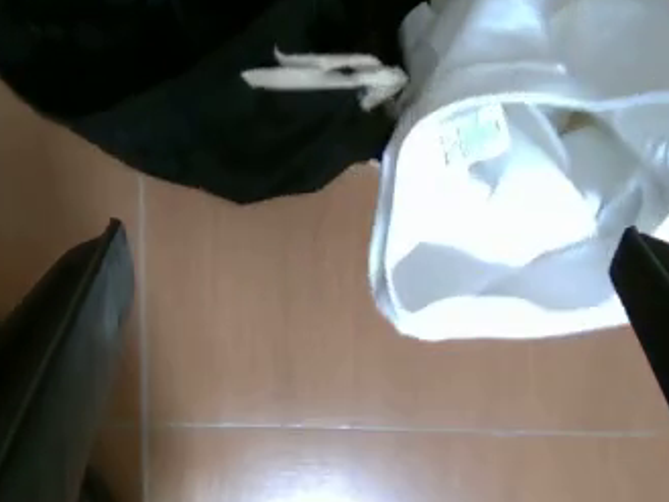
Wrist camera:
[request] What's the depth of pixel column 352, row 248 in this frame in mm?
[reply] 716 millimetres
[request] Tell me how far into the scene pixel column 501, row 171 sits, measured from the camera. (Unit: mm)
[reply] 351 millimetres
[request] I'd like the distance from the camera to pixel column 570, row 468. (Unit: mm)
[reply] 743 millimetres
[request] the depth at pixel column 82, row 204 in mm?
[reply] 711 millimetres
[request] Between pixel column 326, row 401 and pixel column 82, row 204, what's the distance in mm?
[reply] 341 millimetres
